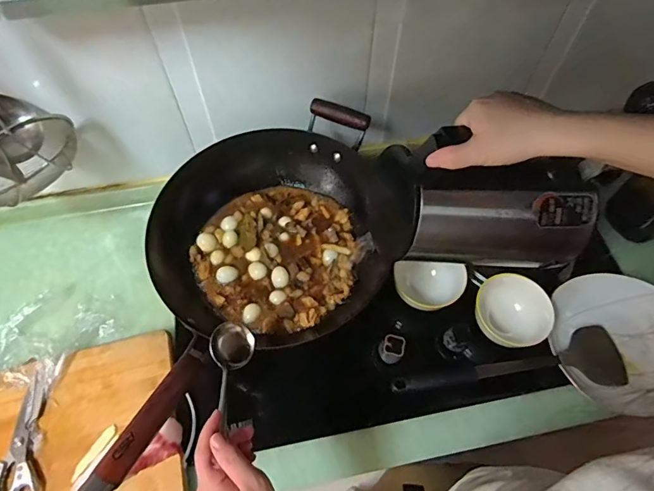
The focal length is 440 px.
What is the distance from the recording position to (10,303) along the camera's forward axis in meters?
0.74

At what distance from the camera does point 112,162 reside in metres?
0.76

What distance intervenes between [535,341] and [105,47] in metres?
0.73

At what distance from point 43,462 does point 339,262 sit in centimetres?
49.2

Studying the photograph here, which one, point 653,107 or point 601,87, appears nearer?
point 653,107

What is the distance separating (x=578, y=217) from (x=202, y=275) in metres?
0.50

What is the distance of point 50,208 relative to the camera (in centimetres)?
81.3

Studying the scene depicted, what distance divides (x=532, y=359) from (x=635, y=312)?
0.21 m

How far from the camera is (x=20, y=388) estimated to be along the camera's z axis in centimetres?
64.2

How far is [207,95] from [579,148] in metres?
0.51

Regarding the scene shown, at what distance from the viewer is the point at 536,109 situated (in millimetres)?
380

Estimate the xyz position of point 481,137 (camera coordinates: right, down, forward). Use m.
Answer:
(0.138, -0.096, 0.397)

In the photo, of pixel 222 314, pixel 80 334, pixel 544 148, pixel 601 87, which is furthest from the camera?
pixel 601 87

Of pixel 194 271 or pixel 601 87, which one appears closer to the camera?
pixel 194 271

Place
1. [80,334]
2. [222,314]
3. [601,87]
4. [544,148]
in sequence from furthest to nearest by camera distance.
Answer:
[601,87]
[80,334]
[222,314]
[544,148]

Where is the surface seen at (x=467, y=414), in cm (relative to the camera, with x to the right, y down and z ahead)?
(21.4, 25.7, 67.4)

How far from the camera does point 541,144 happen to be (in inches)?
14.84

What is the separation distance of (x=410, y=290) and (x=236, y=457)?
423mm

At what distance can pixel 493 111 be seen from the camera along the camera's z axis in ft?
1.29

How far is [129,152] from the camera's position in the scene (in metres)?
0.74

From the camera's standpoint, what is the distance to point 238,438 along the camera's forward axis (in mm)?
414

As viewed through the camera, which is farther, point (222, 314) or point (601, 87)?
point (601, 87)

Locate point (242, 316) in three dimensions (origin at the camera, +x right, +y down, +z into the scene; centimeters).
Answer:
(-11.8, 9.9, 62.1)
